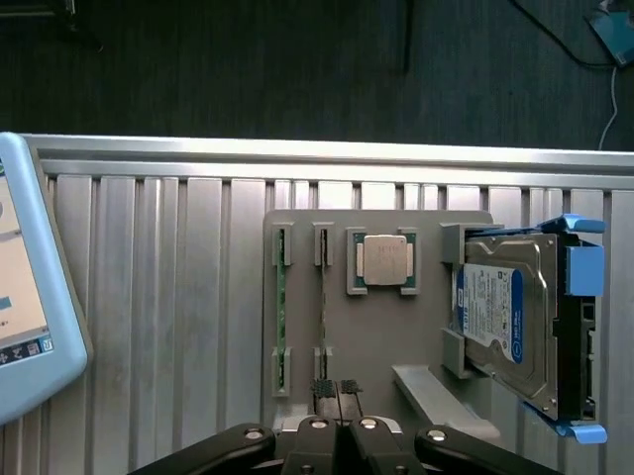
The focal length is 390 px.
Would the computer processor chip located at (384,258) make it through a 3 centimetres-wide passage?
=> no
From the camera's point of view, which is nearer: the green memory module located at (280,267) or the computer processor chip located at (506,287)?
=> the computer processor chip
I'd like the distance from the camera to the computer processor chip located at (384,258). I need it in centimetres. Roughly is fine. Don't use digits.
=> thirty-four centimetres
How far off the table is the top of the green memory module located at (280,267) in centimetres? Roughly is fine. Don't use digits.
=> three centimetres
